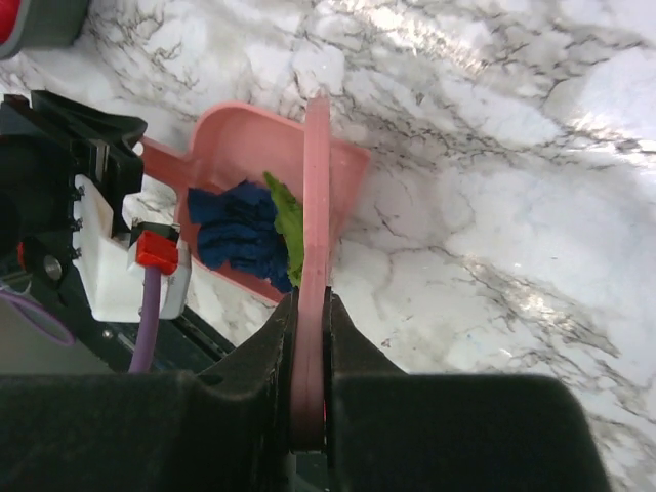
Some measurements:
the table seen at <533, 205> depth (from camera) - 251mm
shallower of the point at <568, 131> and the point at <370, 96> - the point at <568, 131>
viewer distance to the point at <582, 199> - 239mm
the point at <95, 104> depth from viewpoint - 377mm
